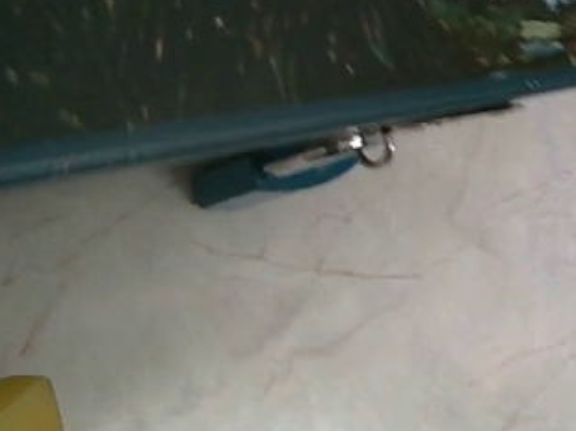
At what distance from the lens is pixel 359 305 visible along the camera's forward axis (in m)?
0.169

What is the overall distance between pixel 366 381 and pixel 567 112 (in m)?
0.105

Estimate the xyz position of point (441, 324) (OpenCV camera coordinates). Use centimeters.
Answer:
(3.8, 2.7, 18.2)

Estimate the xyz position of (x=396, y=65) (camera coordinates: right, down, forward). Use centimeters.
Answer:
(1.2, -1.7, 8.0)

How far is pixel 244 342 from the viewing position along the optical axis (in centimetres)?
15.4

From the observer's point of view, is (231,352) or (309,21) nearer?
(309,21)

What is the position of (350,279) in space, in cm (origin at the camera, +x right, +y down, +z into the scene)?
(1.4, 1.4, 16.8)

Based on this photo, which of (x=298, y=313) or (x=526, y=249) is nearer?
(x=298, y=313)

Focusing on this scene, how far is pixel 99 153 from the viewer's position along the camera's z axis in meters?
0.063

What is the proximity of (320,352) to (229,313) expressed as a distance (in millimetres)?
24

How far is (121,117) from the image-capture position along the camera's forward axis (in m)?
0.064

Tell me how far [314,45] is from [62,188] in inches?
2.97

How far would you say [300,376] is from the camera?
0.160 m

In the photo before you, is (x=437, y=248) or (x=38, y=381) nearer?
(x=38, y=381)

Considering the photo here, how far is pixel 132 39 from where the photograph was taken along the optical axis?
64 mm

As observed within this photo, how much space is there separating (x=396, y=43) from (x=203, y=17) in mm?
24

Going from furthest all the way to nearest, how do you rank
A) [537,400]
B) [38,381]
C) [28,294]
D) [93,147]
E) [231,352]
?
[537,400] > [231,352] > [28,294] > [38,381] > [93,147]

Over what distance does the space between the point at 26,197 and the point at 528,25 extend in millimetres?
89

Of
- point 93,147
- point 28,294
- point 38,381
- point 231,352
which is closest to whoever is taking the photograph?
point 93,147

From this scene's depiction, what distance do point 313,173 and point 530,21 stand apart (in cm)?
5.1

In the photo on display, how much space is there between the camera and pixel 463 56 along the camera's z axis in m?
0.086

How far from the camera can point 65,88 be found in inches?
2.41

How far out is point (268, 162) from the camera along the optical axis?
125 mm
